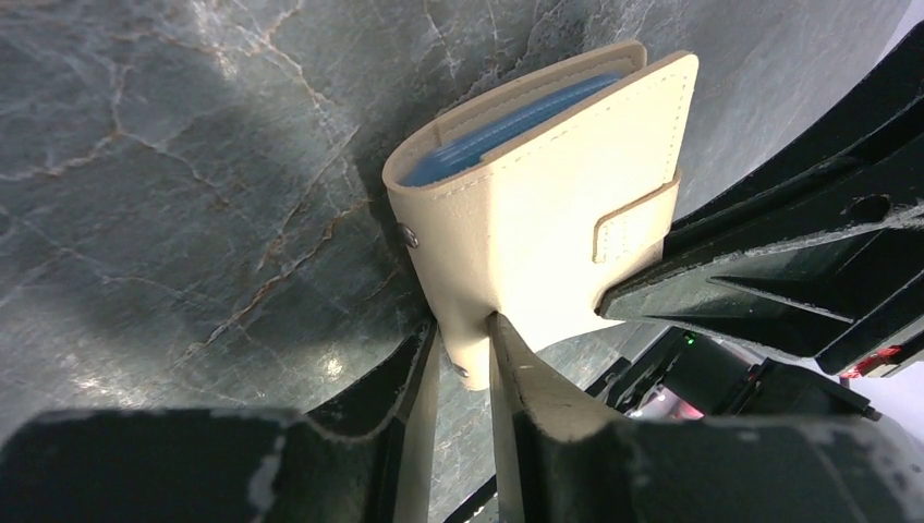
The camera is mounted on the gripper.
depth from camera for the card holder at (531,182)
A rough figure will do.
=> Around 11 cm
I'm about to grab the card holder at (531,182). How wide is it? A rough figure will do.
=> Around 8 cm
